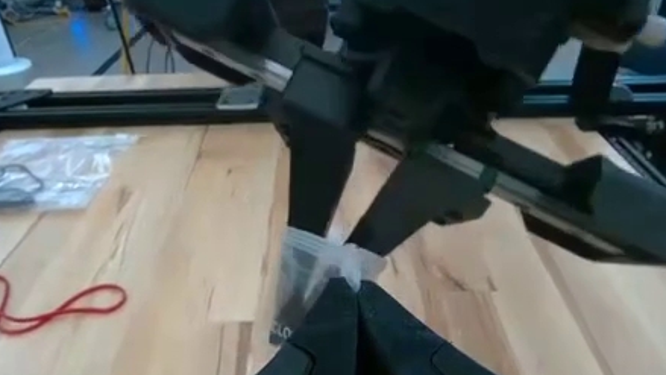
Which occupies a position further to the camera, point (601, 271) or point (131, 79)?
point (131, 79)

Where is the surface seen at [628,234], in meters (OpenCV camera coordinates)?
(0.084, 0.014, 0.142)

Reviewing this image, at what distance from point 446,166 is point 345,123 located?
3.3 cm

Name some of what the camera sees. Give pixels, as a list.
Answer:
- red rubber band (46, 315)

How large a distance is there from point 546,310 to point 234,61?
0.944ft

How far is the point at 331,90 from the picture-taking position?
0.507 ft

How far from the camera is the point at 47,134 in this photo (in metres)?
0.60

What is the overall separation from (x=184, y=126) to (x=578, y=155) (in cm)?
45.4

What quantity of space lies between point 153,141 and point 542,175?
502mm

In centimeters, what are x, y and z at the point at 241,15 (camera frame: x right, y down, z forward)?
(-2.8, -5.2, 15.2)

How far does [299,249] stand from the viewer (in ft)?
0.51

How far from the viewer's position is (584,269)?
0.39m

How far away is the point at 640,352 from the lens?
0.32m

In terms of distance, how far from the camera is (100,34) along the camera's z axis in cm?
374.7

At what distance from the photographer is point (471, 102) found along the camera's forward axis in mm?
152

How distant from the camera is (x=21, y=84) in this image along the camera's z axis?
2956 millimetres

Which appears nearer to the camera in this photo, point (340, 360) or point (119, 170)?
point (340, 360)

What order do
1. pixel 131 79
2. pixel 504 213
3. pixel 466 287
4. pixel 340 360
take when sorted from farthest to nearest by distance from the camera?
pixel 131 79, pixel 504 213, pixel 466 287, pixel 340 360
